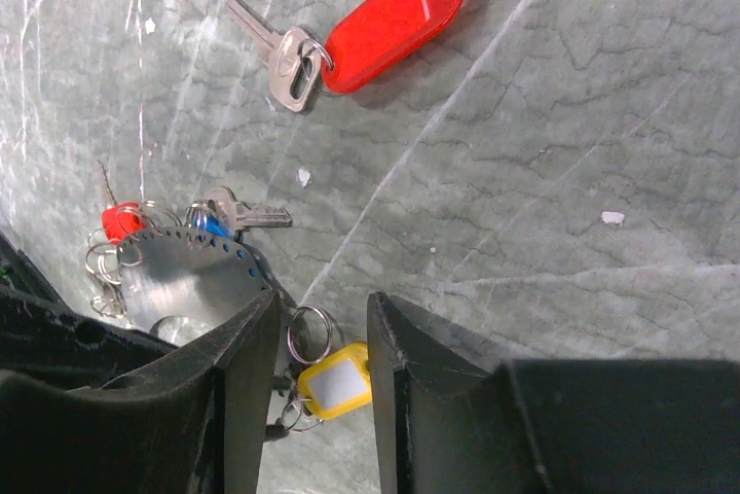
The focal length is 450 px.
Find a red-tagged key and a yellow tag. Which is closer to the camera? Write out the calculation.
Red-tagged key: at (389, 26), depth ~ 11.7 cm
Yellow tag: at (334, 386), depth ~ 17.5 cm
Compare the depths: 11.7 < 17.5
Closer: red-tagged key
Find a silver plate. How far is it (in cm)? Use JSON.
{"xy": [192, 282], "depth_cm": 22.9}
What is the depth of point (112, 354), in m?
0.144
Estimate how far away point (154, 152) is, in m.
0.226
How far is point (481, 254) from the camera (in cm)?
12.5
